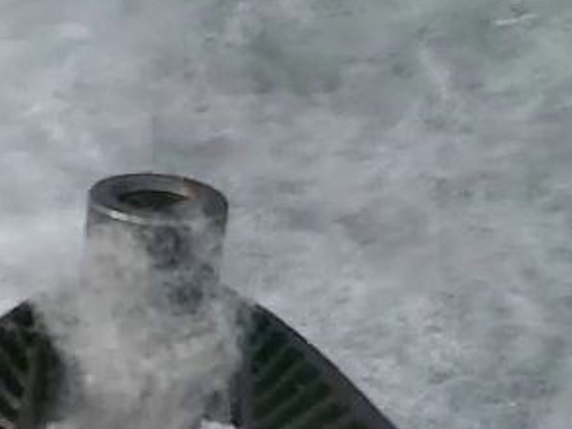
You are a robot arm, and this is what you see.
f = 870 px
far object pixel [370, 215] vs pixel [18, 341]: pixel [370, 215]
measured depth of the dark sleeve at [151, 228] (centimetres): 11
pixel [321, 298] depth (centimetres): 15
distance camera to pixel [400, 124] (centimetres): 14
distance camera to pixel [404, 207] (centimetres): 15
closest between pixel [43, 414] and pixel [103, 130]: pixel [43, 414]
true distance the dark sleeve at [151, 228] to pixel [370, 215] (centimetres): 5
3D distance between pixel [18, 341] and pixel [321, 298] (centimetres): 5
